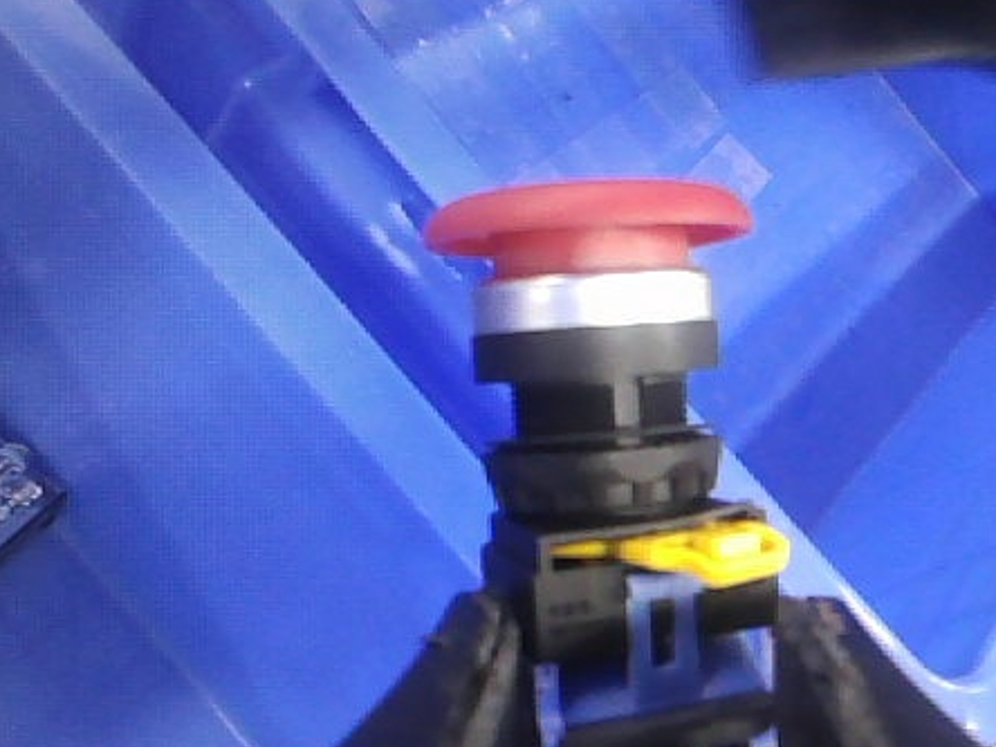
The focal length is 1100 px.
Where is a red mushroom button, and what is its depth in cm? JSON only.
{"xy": [588, 216], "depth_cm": 11.0}
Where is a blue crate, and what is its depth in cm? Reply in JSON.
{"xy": [194, 382], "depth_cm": 22.3}
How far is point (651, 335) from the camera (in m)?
0.114
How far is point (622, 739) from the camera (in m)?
0.092
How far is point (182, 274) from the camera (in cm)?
20.1
